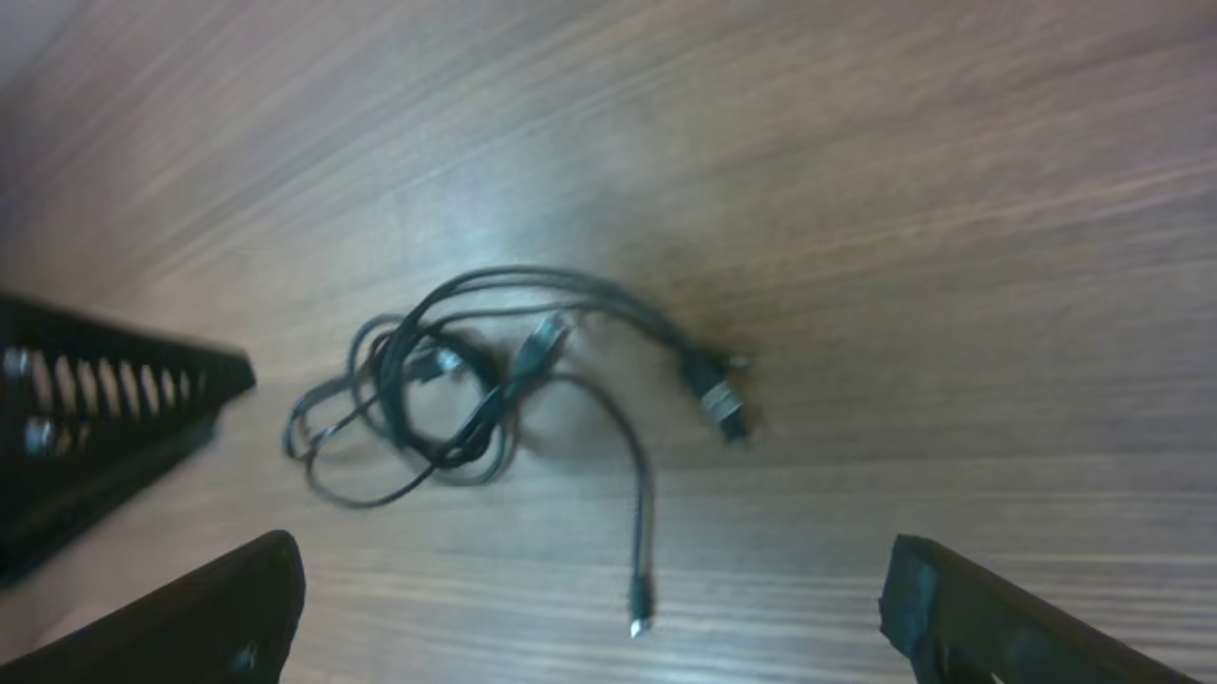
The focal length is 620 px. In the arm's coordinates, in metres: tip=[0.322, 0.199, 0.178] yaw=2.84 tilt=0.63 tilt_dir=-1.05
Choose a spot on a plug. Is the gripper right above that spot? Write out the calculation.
Plug: at (704, 371)
Going straight down, the gripper lands at: (813, 420)
Offset right in the image ≈ -0.049 m
Offset up in the image ≈ 0.019 m
Image right, in the arm's axes = (cos(yaw), sin(yaw)) = (cos(2.84), sin(2.84)) = (-0.955, 0.297)
Image up, in the arm's axes = (-sin(yaw), cos(yaw)) = (-0.297, -0.955)
Move = offset right × image right + offset up × image up = -0.049 × (-0.955, 0.297) + 0.019 × (-0.297, -0.955) = (0.041, -0.033) m
New position = tip + move = (0.322, 0.199) + (0.041, -0.033) = (0.363, 0.166) m
Distance to move = √(0.041² + (-0.033)²) = 0.053 m
Lined up (within 0.02 m)? 0.053 ≥ 0.02, so no
